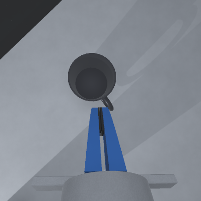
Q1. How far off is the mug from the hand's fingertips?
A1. ~18.3 centimeters

